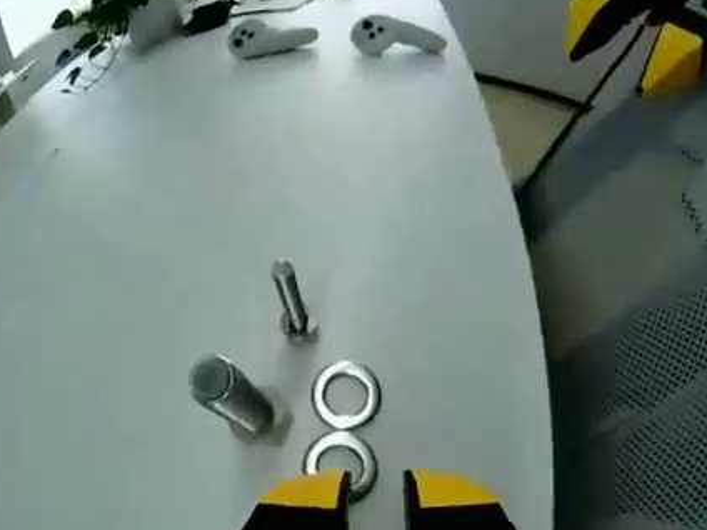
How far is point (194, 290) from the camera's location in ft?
0.696

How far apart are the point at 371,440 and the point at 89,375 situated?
18.7 cm

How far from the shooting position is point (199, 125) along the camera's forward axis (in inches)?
13.21

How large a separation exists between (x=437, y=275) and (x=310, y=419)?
115mm

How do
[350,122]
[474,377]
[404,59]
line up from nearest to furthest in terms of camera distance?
[474,377] < [350,122] < [404,59]

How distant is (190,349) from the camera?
0.189m

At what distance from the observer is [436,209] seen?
25.1 cm

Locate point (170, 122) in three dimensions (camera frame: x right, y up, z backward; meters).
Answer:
(-0.211, 0.172, -0.349)

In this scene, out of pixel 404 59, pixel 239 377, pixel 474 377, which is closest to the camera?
pixel 239 377

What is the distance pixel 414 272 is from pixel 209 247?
141 mm

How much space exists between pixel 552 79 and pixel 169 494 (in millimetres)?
2531

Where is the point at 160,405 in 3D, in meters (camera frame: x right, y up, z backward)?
(-0.111, -0.076, -0.168)

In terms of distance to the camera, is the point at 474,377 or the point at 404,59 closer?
the point at 474,377

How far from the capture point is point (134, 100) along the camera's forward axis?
1.350 feet

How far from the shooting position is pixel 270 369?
18.2 cm

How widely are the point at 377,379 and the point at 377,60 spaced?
421 millimetres

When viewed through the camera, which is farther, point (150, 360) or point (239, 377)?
point (150, 360)

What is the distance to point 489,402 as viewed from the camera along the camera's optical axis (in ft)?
0.553

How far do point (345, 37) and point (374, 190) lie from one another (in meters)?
0.400

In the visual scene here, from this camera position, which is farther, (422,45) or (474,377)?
(422,45)

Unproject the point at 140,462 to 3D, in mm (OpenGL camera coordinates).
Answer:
(-122, -104, -148)

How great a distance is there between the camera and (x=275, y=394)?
0.569 feet

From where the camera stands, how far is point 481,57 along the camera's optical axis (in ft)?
6.049
